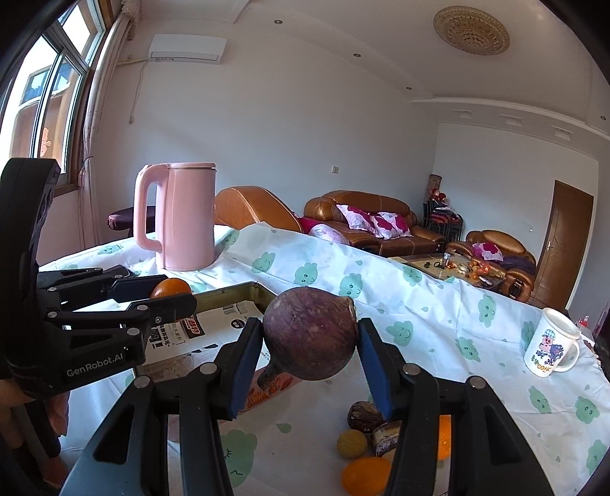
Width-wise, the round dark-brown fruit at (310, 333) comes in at 4.3 cm.
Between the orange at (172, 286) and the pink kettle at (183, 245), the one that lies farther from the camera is the pink kettle.
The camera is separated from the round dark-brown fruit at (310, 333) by 9.9 cm.
